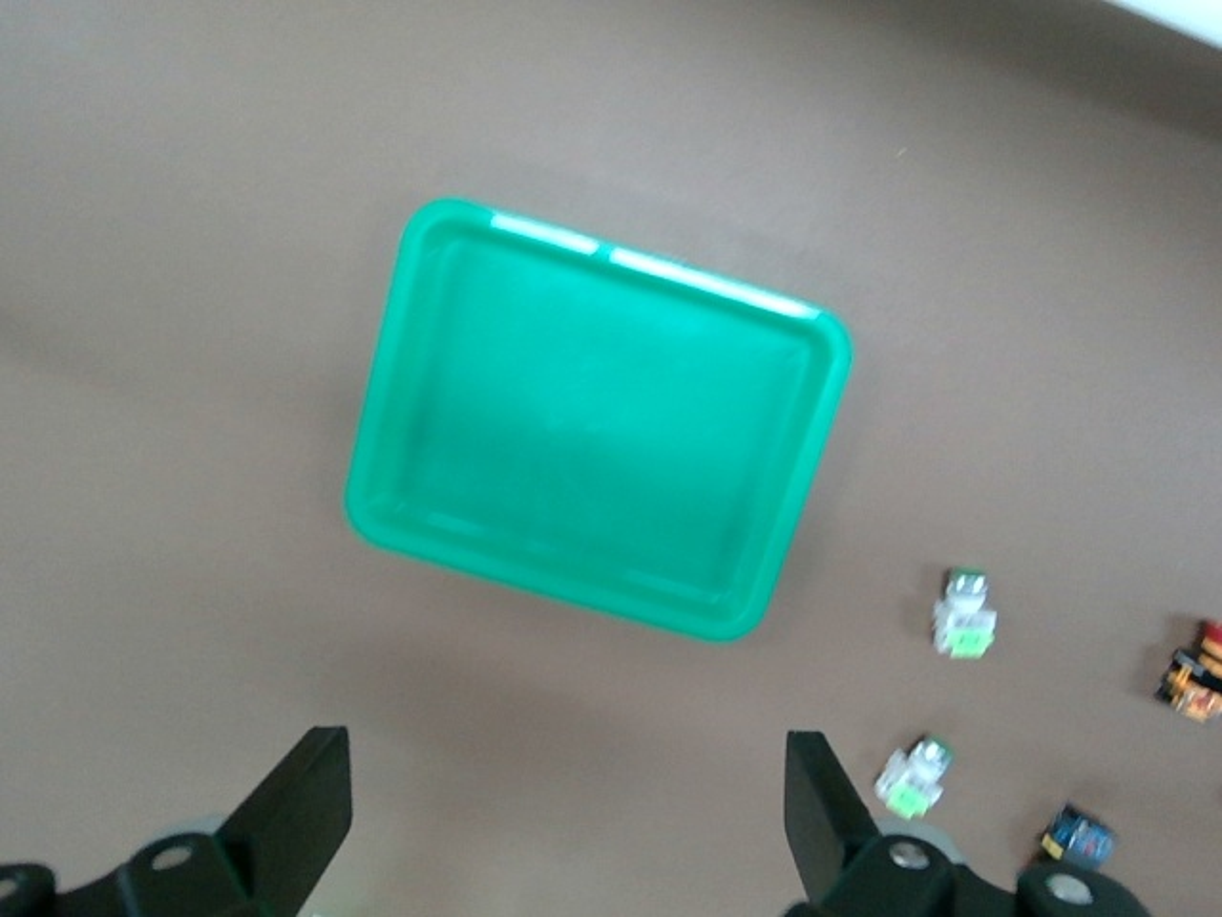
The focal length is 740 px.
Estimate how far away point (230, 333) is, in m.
0.570
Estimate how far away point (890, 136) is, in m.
0.528
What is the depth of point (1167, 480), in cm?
57.3
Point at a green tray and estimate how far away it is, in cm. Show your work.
Position in the image: (596, 421)
Edge pixels: (375, 359), (808, 486)
Size in pixels = √((808 − 375)² + (486 − 359)²) = 451 px
True size ≈ 33.5 cm
Distance = focal length × true size ÷ size in pixels = 740 × 33.5 ÷ 451 = 55.0 cm
